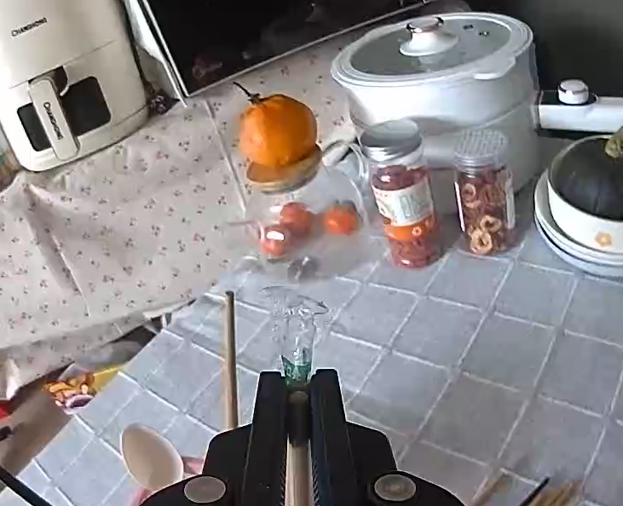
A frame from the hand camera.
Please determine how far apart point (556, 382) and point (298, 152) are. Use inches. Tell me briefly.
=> Taking depth into account, point (556, 382) and point (298, 152) are 12.7 inches apart.
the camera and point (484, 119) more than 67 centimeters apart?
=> No
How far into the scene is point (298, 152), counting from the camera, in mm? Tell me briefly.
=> Point (298, 152) lies at roughly 515 millimeters from the camera.
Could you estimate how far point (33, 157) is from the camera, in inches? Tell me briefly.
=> Relative to the camera, point (33, 157) sits at a depth of 26.8 inches.
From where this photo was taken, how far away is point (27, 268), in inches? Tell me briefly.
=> In camera coordinates, point (27, 268) has a depth of 28.4 inches.
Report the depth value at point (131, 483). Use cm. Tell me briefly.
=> Point (131, 483) is at a depth of 42.6 centimeters.
